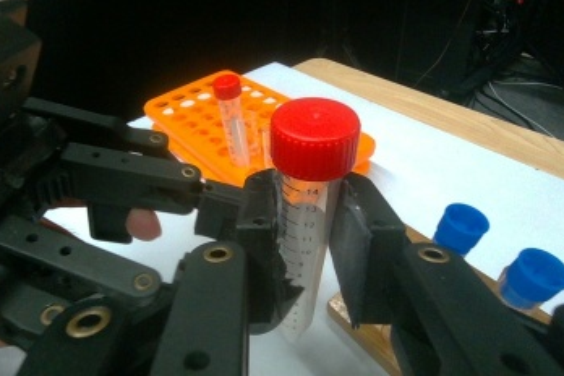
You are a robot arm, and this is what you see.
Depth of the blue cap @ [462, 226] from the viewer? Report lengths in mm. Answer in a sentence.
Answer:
I'd estimate 134 millimeters.
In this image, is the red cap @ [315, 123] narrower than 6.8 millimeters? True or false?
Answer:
false
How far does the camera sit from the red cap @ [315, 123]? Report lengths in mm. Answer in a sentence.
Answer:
It's roughly 70 millimeters from the lens.
